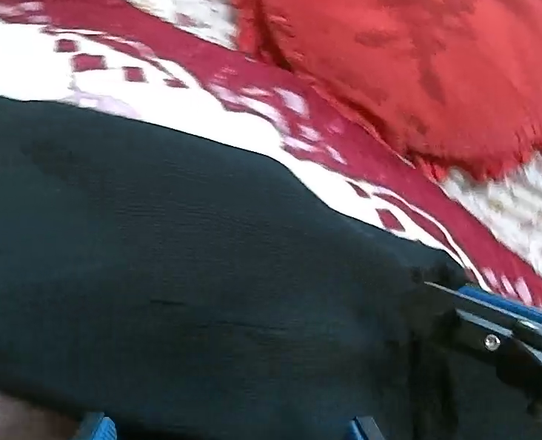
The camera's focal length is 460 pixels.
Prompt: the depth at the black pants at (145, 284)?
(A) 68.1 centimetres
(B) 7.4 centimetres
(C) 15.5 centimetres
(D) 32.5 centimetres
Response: C

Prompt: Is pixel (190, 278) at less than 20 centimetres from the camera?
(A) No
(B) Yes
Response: B

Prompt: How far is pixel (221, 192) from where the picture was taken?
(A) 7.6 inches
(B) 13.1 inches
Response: A

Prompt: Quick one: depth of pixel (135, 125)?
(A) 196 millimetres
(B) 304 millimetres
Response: A

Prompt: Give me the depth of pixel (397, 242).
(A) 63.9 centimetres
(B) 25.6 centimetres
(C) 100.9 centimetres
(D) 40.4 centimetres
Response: B

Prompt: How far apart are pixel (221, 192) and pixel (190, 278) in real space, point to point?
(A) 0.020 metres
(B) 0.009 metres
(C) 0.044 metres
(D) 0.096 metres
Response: C

